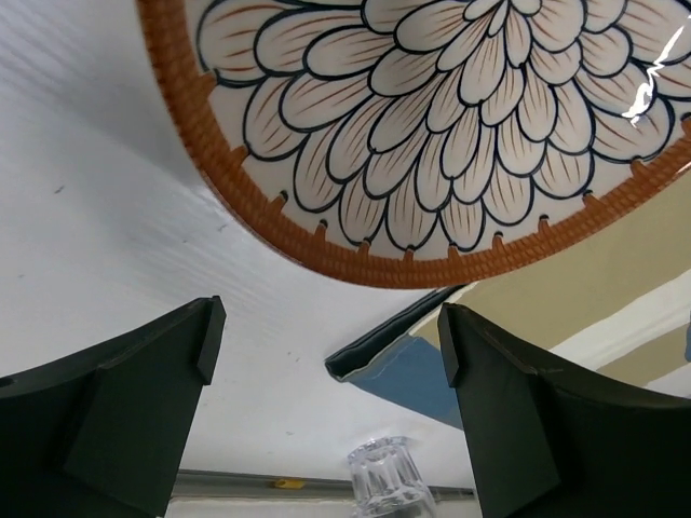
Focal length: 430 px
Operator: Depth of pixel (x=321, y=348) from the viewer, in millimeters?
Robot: Estimated at 269 millimeters.
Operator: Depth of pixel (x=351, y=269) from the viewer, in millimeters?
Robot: Estimated at 159 millimeters.
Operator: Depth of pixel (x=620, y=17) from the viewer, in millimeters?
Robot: Estimated at 146 millimeters.
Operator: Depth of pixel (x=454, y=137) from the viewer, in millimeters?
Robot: Estimated at 164 millimeters.
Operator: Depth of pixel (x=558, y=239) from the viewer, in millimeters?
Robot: Estimated at 182 millimeters.
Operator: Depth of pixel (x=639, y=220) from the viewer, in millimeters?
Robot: Estimated at 257 millimeters.
